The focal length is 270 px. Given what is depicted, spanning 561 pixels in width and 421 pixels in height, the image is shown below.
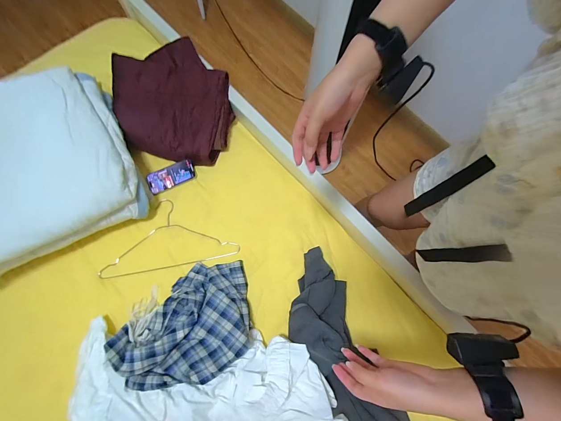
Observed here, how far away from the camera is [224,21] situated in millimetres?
1906

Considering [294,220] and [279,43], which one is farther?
[279,43]

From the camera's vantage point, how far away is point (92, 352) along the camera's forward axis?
657 mm

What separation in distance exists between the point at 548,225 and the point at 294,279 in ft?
1.849

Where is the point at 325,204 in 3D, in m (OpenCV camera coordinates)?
(0.134, -0.019, 0.796)

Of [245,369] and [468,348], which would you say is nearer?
[468,348]

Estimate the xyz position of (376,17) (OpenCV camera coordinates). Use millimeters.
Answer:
(119, -238, 329)

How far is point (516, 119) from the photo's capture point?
0.786 ft

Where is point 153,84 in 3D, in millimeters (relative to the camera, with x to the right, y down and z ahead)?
(-391, -390, 820)

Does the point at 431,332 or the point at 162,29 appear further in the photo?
the point at 162,29

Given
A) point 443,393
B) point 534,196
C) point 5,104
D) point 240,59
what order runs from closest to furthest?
point 534,196 → point 443,393 → point 5,104 → point 240,59

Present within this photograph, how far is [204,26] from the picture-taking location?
1813 millimetres

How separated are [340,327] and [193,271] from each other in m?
0.410

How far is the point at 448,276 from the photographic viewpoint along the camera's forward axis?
21.86 inches

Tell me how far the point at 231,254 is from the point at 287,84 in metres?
1.334

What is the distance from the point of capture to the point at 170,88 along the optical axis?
821mm

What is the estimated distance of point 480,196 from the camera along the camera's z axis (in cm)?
44.4

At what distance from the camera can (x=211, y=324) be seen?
25.12 inches

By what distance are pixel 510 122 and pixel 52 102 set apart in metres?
0.922

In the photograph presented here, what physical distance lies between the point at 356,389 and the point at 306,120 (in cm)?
41.5

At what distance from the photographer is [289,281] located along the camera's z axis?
72.9 centimetres

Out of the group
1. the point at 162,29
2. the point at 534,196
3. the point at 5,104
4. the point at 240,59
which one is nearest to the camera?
the point at 534,196

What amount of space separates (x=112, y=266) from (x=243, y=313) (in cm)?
39.9
